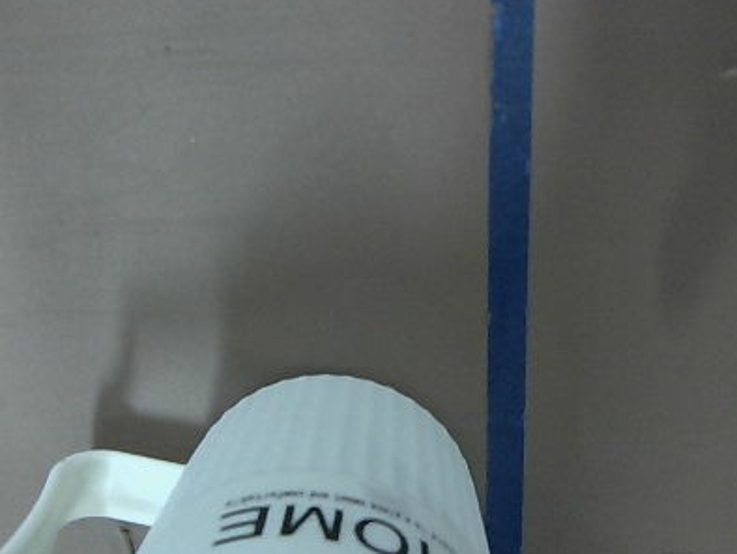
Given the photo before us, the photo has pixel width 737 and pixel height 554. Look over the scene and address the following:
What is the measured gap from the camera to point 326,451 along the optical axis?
0.167 meters

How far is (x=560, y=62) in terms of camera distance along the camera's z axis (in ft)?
0.653

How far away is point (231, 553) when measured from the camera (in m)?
0.134

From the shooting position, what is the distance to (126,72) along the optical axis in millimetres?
201

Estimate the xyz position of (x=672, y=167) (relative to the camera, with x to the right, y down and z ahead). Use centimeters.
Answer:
(7.2, -2.6, 20.6)

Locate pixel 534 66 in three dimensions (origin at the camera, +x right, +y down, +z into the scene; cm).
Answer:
(3.8, -4.8, 19.9)

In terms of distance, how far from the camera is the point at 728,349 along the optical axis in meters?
0.220

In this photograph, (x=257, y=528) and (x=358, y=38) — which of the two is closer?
(x=257, y=528)

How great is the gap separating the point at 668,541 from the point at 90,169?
0.180 m

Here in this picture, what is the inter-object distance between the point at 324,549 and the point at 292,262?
0.093 metres

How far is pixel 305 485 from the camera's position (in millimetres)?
153

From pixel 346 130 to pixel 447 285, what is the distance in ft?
0.150

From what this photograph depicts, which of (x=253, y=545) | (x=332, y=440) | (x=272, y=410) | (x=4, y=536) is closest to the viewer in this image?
(x=253, y=545)

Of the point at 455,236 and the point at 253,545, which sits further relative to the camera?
the point at 455,236

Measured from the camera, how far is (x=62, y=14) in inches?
7.76

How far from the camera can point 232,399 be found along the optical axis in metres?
0.226

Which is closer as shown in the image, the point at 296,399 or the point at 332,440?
the point at 332,440

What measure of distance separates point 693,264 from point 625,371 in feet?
0.104

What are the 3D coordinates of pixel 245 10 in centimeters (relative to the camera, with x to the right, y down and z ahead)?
(-2.8, -6.0, 19.6)

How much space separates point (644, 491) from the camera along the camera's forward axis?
0.232 meters

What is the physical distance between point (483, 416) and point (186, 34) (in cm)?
12.0

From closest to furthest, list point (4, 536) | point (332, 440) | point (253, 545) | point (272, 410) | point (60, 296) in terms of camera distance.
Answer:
point (253, 545) < point (332, 440) < point (272, 410) < point (60, 296) < point (4, 536)

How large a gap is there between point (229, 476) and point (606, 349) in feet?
0.349
